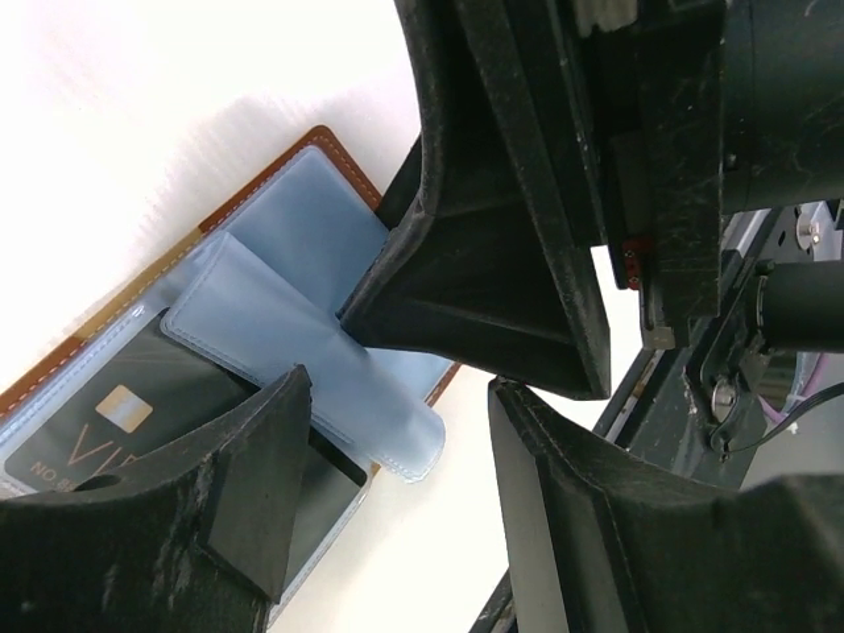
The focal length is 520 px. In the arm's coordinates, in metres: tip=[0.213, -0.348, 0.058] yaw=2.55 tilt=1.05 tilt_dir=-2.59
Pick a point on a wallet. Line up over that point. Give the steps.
Wallet: at (235, 309)
Where the gripper would land: (373, 383)
Error right in the picture ≈ -0.043 m
Error up in the picture ≈ 0.023 m
Picture right, in the arm's axes = (cos(yaw), sin(yaw)) = (cos(2.55), sin(2.55)) = (-0.830, 0.558)
Picture up, in the arm's axes = (-sin(yaw), cos(yaw)) = (-0.558, -0.830)
Move = error right × picture right + error up × picture up = -0.043 × (-0.830, 0.558) + 0.023 × (-0.558, -0.830) = (0.023, -0.043) m
Goal = tip + move = (0.213, -0.348) + (0.023, -0.043) = (0.236, -0.391) m
Distance to move = √(0.023² + (-0.043)²) = 0.049 m
Already lined up (within 0.02 m)? 0.049 ≥ 0.02, so no
